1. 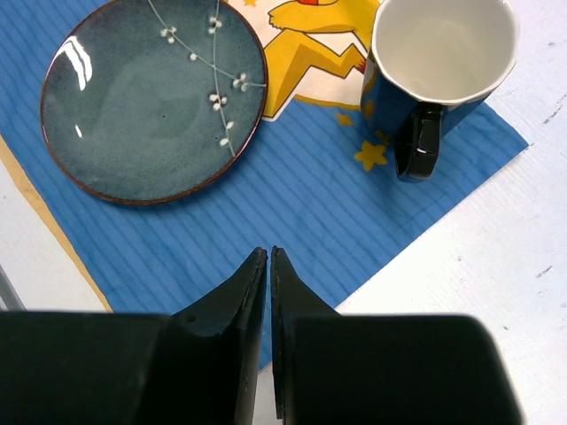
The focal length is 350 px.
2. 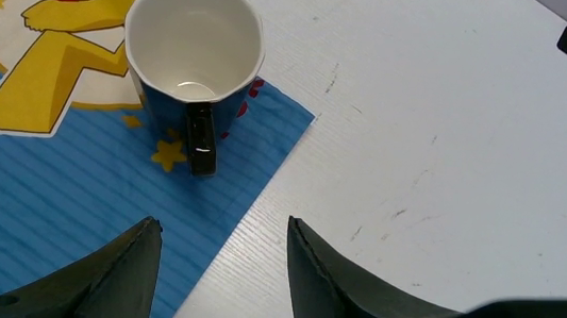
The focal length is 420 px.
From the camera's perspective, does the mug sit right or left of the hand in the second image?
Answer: left
